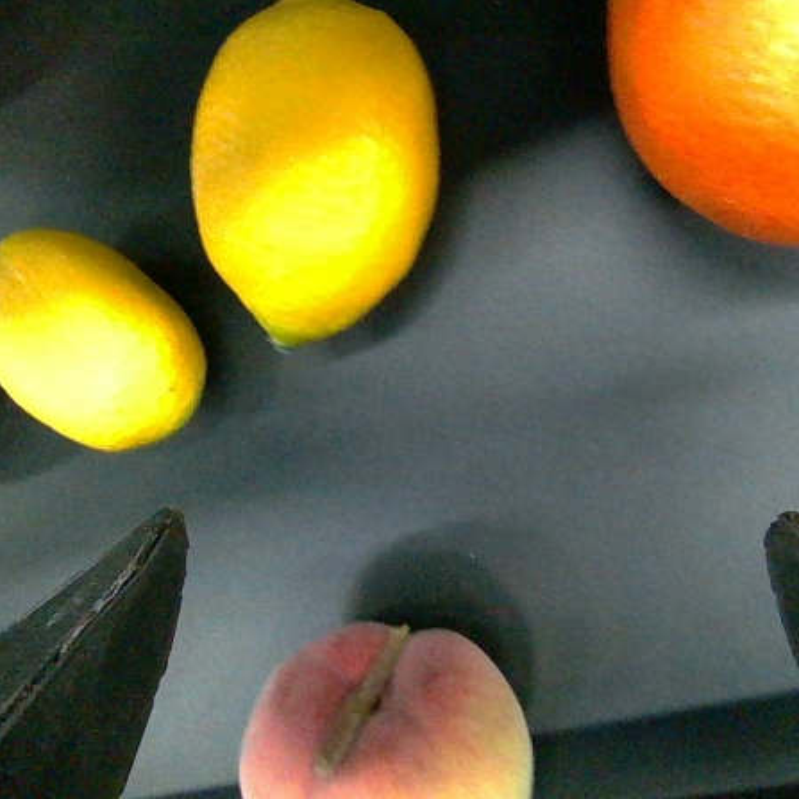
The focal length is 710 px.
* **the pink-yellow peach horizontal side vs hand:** left
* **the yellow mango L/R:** left
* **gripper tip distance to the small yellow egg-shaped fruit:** 0.146 meters
